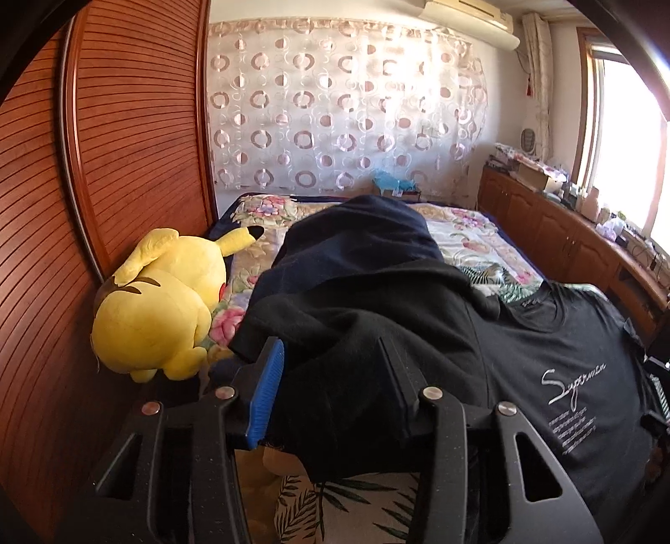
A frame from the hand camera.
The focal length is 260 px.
<question>Give the depth of point (x=362, y=137) relative to the camera. Measure in centimetres.</question>
<answer>167.3</answer>
<question>Given point (x=440, y=149) and point (x=396, y=309), return the one farther from the camera.</question>
<answer>point (x=440, y=149)</answer>
<question>What is the depth separation between point (x=441, y=365) and point (x=181, y=352), the farther of the two in centimetres?</question>
<answer>23.0</answer>
<question>What's the camera depth reading for point (x=182, y=155) in centimetres?</question>
<answer>72.1</answer>
